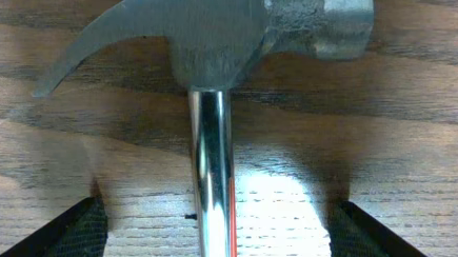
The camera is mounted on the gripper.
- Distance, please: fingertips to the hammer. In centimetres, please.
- 5.6 centimeters
